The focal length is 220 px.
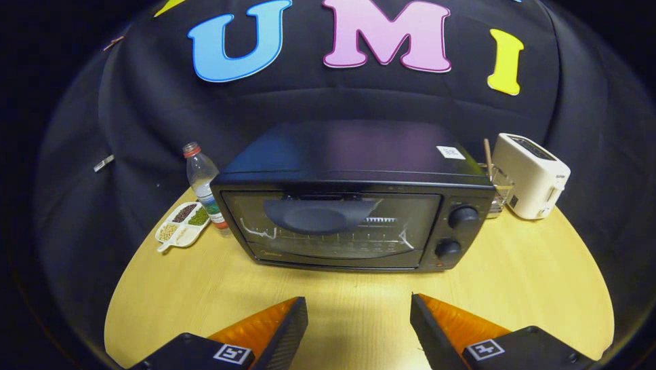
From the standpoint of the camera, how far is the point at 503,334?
0.180 ft

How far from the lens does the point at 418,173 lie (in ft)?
0.656

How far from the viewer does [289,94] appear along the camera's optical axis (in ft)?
1.996

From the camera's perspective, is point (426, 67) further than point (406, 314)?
Yes

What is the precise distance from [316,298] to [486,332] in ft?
0.830

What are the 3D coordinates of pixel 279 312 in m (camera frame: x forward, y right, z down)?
(0.113, -0.033, 0.088)

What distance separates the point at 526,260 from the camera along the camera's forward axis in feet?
0.824

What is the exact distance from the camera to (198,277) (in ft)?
1.056

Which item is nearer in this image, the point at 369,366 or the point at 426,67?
the point at 369,366

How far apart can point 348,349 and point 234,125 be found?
73.0cm

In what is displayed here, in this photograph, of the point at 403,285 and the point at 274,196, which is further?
the point at 403,285

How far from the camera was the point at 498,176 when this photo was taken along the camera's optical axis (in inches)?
16.41

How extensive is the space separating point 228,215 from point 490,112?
82.3 centimetres

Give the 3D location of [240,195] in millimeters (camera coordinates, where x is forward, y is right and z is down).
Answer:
(228, -95, 10)

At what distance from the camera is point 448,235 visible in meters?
0.215

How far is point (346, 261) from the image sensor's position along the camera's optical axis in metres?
0.275

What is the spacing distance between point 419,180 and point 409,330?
218mm

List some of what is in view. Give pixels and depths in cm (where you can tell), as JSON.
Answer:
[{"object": "wooden table", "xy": [354, 364], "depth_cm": 17.9}, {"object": "black toaster oven", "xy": [354, 194], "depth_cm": 20.3}, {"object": "handle", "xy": [320, 214]}, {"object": "clear holder", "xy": [499, 191]}, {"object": "plastic water bottle", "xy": [203, 184]}, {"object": "white toaster", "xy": [533, 175], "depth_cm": 29.4}]
